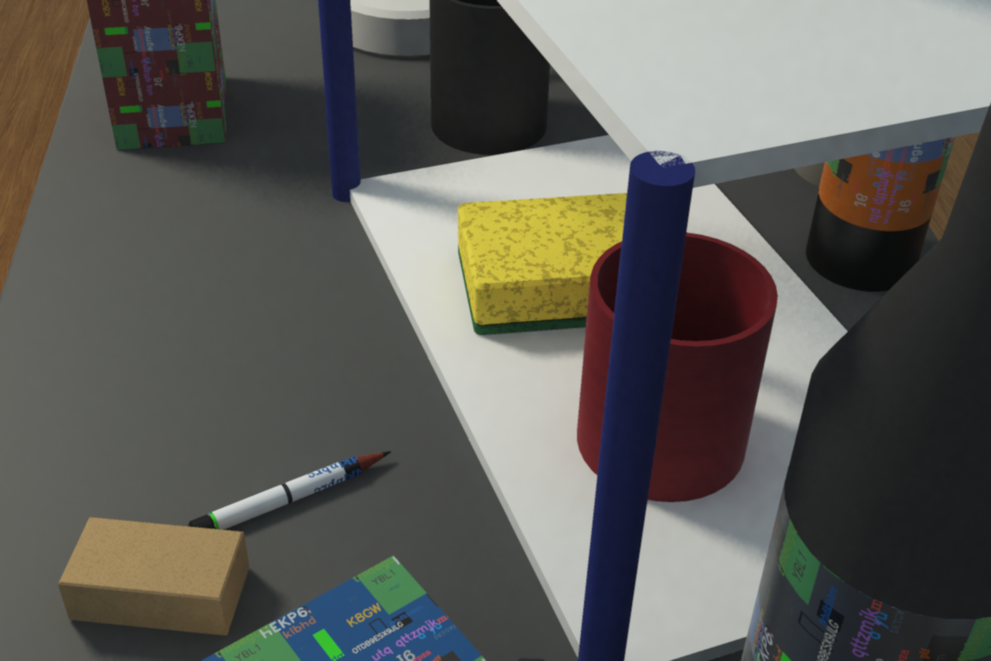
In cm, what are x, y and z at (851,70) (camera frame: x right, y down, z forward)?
(10.5, -7.7, 37.0)

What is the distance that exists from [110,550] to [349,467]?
0.109m

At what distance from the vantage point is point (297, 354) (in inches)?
24.62

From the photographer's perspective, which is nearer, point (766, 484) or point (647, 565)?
point (647, 565)

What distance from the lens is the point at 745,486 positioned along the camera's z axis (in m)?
0.552

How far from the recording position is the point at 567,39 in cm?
38.1

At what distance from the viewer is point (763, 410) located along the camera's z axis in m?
0.589

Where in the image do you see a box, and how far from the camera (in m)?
[156, 576], 0.488 m

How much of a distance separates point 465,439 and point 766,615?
0.754 feet

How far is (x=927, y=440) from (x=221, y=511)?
0.325m

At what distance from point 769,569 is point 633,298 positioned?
0.094 metres

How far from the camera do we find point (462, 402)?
1.932 ft

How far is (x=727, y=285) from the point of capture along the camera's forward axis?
21.59 inches

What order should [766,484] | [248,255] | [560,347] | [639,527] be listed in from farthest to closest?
1. [248,255]
2. [560,347]
3. [766,484]
4. [639,527]

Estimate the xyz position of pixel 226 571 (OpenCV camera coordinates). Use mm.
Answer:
(-105, 94, 490)

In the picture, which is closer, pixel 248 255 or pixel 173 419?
pixel 173 419

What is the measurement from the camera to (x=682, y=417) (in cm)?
51.1

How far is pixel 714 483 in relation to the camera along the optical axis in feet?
1.784
